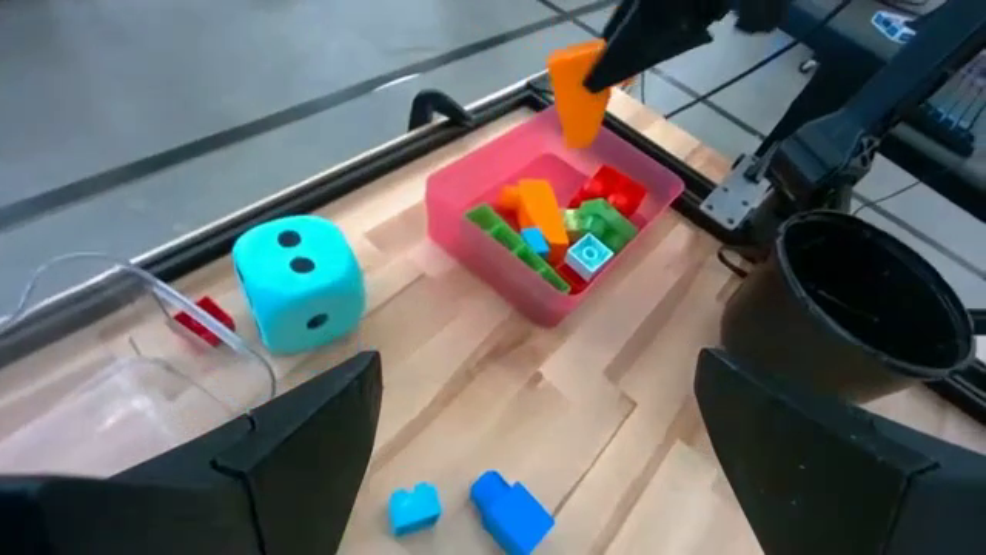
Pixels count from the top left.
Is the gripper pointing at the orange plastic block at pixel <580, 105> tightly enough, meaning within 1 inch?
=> No
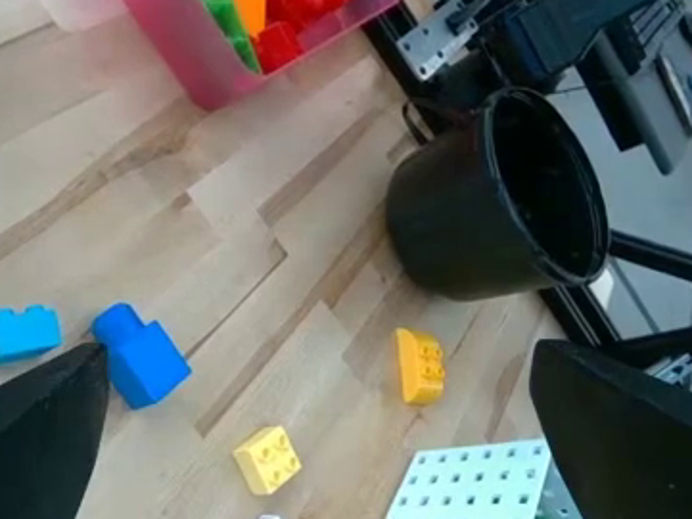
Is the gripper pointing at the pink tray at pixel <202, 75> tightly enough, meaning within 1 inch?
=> No
